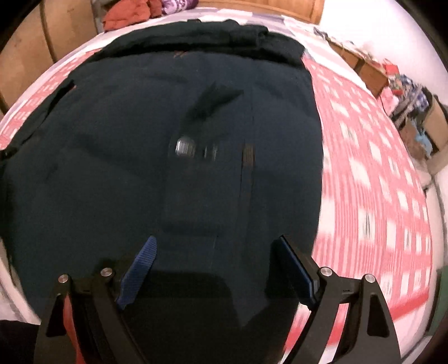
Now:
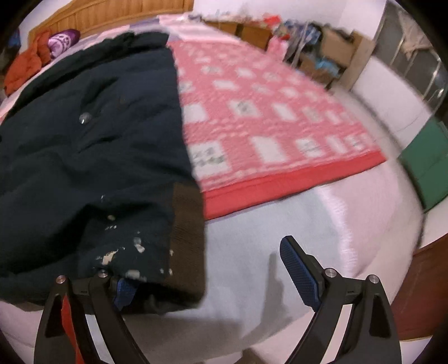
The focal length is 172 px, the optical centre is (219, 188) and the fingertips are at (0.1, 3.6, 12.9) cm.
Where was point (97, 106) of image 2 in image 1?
[209, 136]
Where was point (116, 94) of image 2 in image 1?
[241, 132]
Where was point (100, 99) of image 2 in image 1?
[216, 124]
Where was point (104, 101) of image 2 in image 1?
[221, 132]
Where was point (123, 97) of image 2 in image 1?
[250, 147]
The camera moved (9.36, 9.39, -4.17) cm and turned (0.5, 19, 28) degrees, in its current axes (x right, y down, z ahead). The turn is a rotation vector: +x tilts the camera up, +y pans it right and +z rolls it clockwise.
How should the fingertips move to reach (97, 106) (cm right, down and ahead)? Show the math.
Same point in image 1: (209, 136)
Lens distortion: too large to triangulate
Depth by eye: about 17.0 cm
Right of the camera: about -16.5 cm
Down from the camera: about -11.0 cm
From the fingertips = (right, down, depth) - fingertips = (-16.5, -11.0, 17.0) - (0.1, 3.6, 12.9) = (-16.6, -14.6, 4.1) cm
Would the fingertips close on that exact spot? no
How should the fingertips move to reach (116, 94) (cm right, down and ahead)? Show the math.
Same point in image 1: (241, 132)
Lens distortion: too large to triangulate
Depth by eye: about 18.8 cm
Right of the camera: about -14.8 cm
Down from the camera: about -13.4 cm
From the fingertips = (right, down, depth) - fingertips = (-14.8, -13.4, 18.8) - (0.1, 3.6, 12.9) = (-14.9, -17.0, 5.9) cm
Would the fingertips close on that exact spot? no
